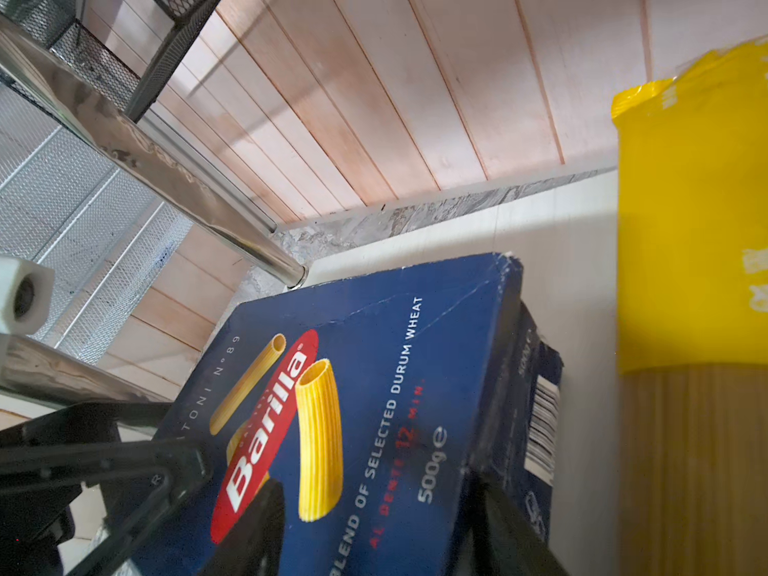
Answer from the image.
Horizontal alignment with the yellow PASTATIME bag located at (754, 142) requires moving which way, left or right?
right

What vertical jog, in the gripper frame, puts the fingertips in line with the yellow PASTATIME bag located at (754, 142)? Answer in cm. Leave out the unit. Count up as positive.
7.9

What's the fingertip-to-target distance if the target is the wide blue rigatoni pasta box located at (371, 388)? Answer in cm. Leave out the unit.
3.4

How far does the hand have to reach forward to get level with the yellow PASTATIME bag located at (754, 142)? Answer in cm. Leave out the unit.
7.4

